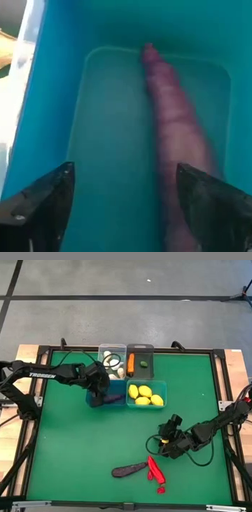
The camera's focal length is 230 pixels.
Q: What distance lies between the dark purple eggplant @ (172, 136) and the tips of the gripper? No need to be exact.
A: 4 cm
